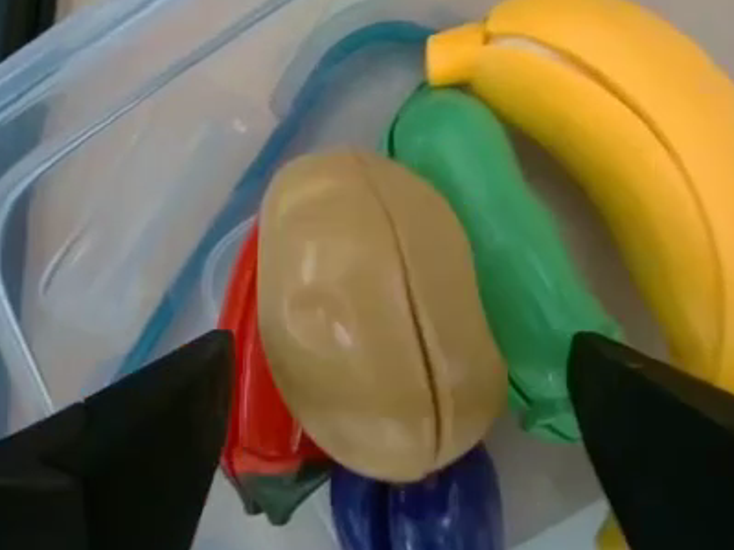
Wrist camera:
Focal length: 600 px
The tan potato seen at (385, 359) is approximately 4 centimetres in width.
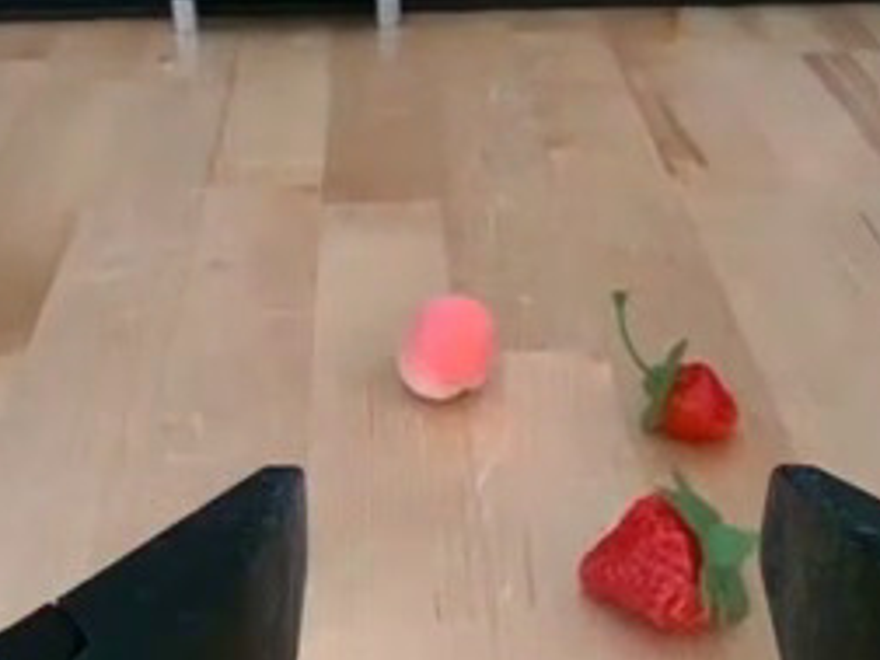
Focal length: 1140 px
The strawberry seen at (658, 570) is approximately 4 centimetres in width.
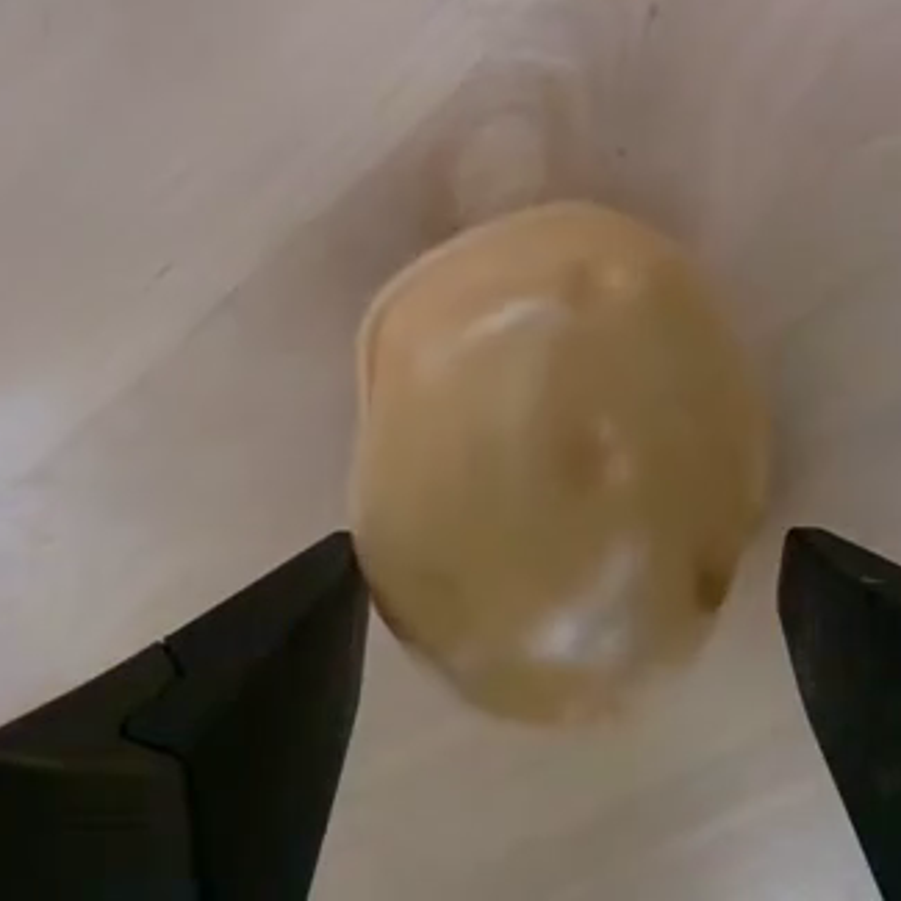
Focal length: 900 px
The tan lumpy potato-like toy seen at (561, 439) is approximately 5 centimetres in width.
